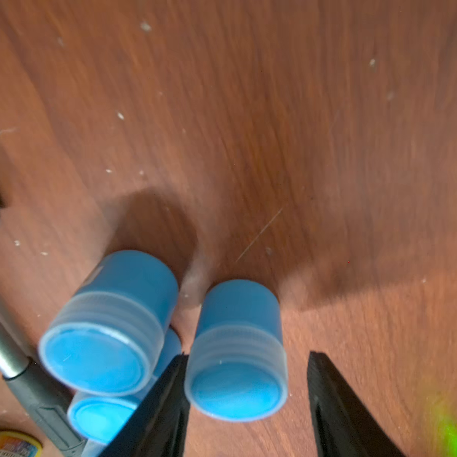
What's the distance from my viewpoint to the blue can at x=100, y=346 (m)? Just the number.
0.074
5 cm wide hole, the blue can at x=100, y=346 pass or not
yep
